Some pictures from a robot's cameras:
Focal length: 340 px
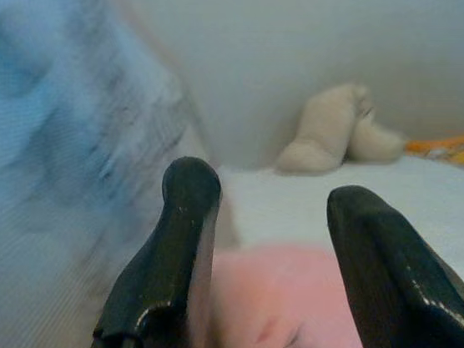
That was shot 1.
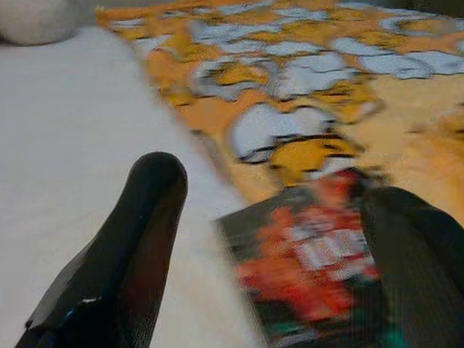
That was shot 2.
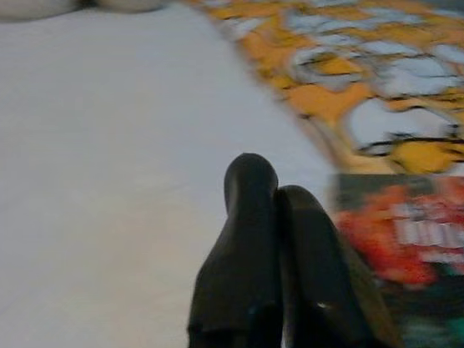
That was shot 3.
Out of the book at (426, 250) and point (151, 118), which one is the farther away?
Point (151, 118).
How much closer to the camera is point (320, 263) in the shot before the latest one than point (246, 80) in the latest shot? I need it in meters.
0.287 meters.
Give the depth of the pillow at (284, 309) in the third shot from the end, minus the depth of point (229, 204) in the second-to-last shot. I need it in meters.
-0.103 meters.
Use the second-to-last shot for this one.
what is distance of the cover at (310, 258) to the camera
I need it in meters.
0.264 meters.
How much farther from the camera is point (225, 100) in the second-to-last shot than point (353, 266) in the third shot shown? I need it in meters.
0.445 meters.
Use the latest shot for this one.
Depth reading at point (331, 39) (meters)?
0.694 meters.
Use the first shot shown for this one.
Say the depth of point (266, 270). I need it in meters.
0.307 meters.
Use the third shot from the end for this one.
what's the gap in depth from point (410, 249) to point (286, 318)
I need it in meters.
0.160 meters.
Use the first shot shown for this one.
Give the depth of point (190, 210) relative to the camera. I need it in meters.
0.077 meters.
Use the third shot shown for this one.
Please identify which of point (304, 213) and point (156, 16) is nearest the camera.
Point (304, 213).
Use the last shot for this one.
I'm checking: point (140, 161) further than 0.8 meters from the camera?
No.
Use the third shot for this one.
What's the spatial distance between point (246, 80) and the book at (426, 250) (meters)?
0.381 meters.
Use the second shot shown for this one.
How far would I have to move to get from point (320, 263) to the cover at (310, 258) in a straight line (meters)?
0.008 meters.
